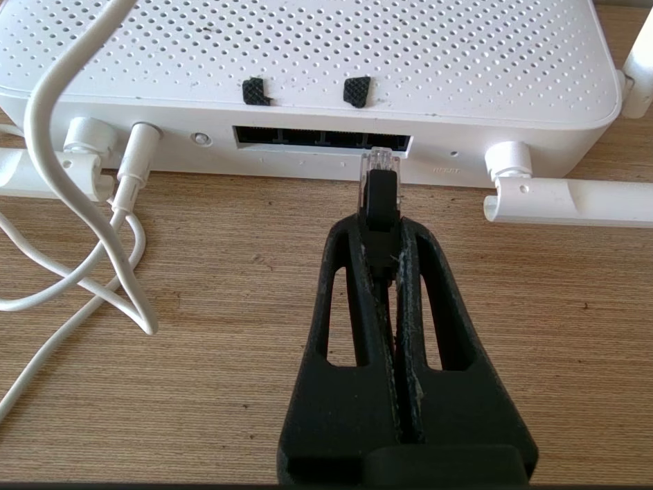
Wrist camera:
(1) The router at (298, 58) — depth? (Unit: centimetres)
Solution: 15.7
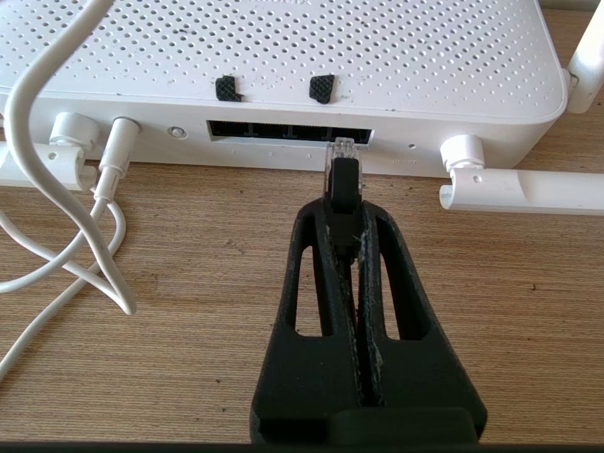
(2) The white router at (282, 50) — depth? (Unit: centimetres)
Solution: 15.6
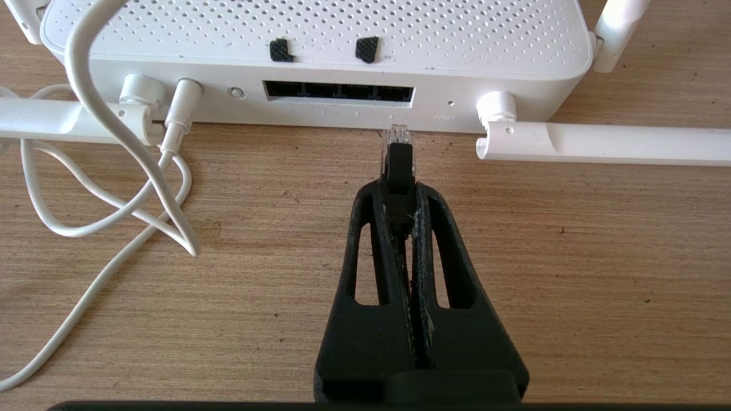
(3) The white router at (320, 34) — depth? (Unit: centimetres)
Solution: 14.9
